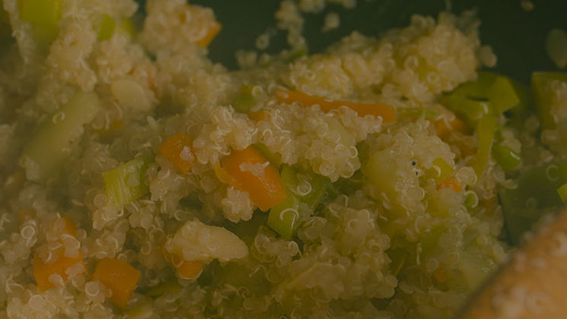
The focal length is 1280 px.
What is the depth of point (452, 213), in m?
0.233
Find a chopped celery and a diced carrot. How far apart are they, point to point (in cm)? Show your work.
Chopped celery: pixel (59, 135), depth ≈ 24.6 cm
Diced carrot: pixel (336, 105), depth ≈ 24.0 cm
Gap across the image ≈ 5.3 cm
Depth gap = 24.6 - 24.0 = 0.6 cm
Total distance = sqrt(gap across the image^2 + depth gap^2) = sqrt(5.3^2 + 0.6^2) = 5.3 cm
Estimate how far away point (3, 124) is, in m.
0.260
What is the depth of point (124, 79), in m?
0.252
